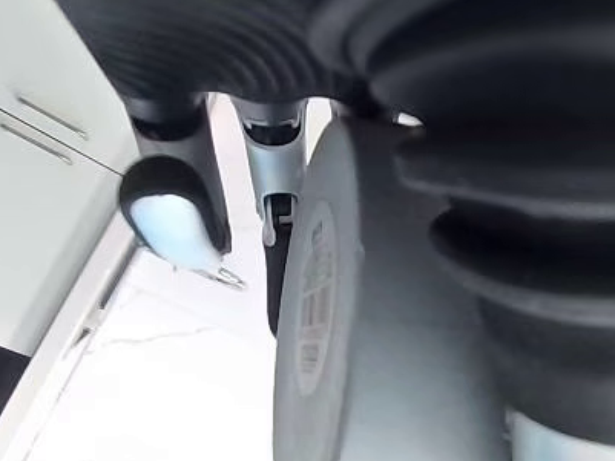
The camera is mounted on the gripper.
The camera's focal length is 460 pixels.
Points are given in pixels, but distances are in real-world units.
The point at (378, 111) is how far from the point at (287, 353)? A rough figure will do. approx 6 centimeters
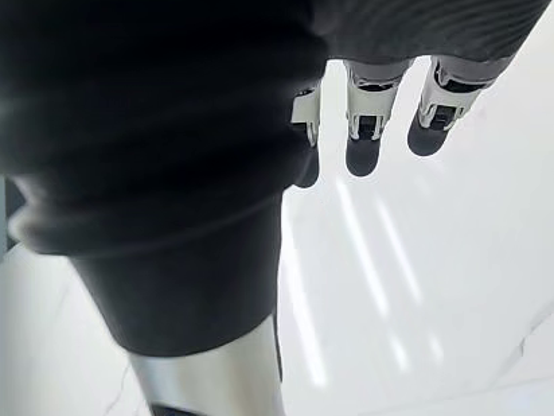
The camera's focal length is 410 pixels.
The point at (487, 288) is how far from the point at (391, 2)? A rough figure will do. approx 52 centimeters
